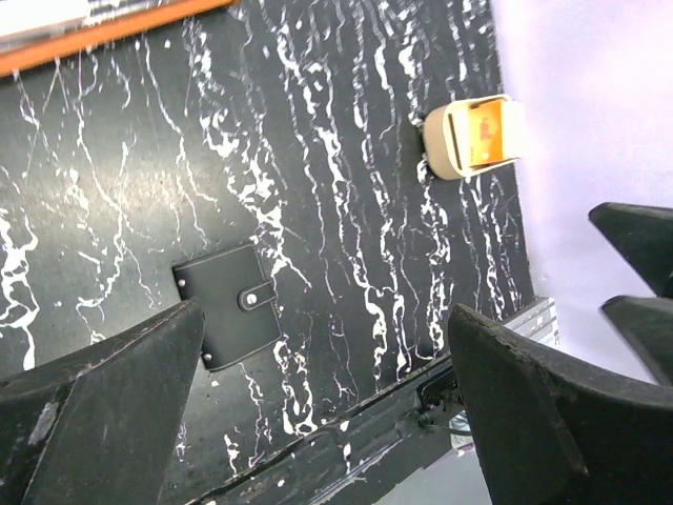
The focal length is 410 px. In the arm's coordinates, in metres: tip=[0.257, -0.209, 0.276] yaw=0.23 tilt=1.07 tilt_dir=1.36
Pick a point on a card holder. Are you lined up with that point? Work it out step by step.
Card holder: at (232, 291)
Going straight down, the gripper lands at: (143, 286)
Offset right in the image ≈ 0.076 m
Offset up in the image ≈ -0.005 m
Image right, in the arm's axes = (cos(yaw), sin(yaw)) = (cos(0.23), sin(0.23)) = (0.974, 0.228)
Image up, in the arm's axes = (-sin(yaw), cos(yaw)) = (-0.228, 0.974)
Move = offset right × image right + offset up × image up = 0.076 × (0.974, 0.228) + (-0.005) × (-0.228, 0.974) = (0.075, 0.012) m
Target = tip + move = (0.257, -0.209) + (0.075, 0.012) = (0.332, -0.197) m
Distance to move = √(0.075² + 0.012²) = 0.076 m
Lined up (within 0.02 m)? 0.076 ≥ 0.02, so no
